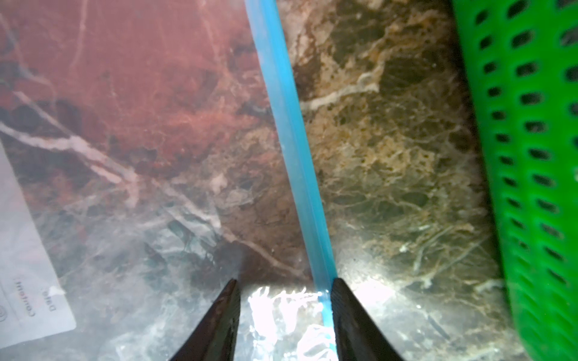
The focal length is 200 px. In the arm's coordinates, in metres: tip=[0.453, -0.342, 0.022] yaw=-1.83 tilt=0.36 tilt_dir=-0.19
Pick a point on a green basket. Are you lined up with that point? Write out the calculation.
Green basket: at (518, 38)
Going straight down, the gripper lands at: (284, 286)
Error right in the image ≈ 0.067 m
Error up in the image ≈ 0.090 m
Image right, in the arm's axes = (cos(yaw), sin(yaw)) = (cos(-1.83), sin(-1.83)) = (-0.256, -0.967)
Image up, in the arm's axes = (-sin(yaw), cos(yaw)) = (0.967, -0.256)
Move = error right × image right + error up × image up = 0.067 × (-0.256, -0.967) + 0.090 × (0.967, -0.256) = (0.070, -0.088) m
Goal = tip + move = (0.453, -0.342) + (0.070, -0.088) = (0.523, -0.430) m
Length of the move = √(0.070² + (-0.088)²) = 0.112 m
Lined up (within 0.02 m)? 0.112 ≥ 0.02, so no
